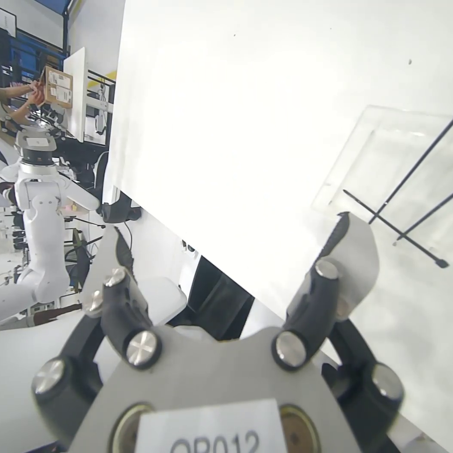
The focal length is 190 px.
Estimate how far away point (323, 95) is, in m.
0.213
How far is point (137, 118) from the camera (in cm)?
54.3
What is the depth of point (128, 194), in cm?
59.9
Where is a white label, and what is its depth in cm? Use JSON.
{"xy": [34, 142], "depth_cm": 47.2}
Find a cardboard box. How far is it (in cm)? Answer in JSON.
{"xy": [57, 82], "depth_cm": 136.8}
